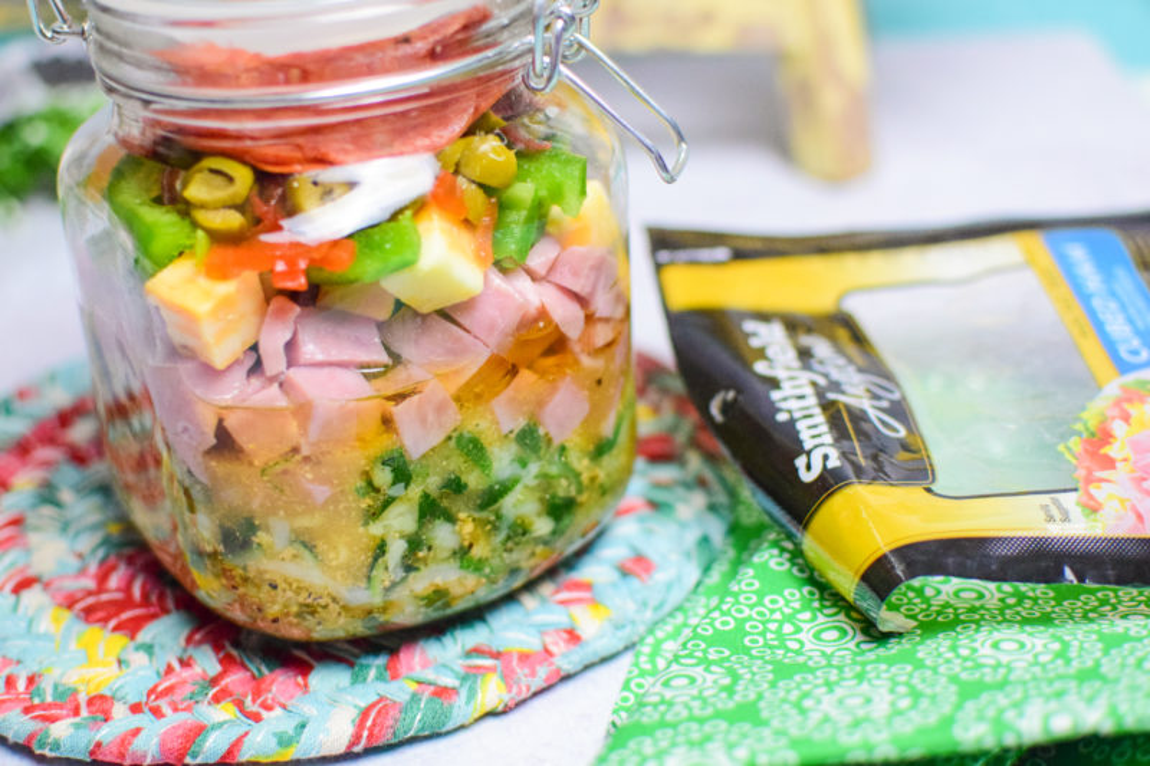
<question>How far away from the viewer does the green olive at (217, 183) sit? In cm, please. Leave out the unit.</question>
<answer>33.2</answer>
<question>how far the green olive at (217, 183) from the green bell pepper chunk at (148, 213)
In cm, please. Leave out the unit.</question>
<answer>1.6</answer>
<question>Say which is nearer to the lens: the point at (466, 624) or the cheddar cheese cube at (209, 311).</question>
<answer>cheddar cheese cube at (209, 311)</answer>
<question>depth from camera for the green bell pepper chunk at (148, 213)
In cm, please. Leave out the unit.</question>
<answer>33.7</answer>
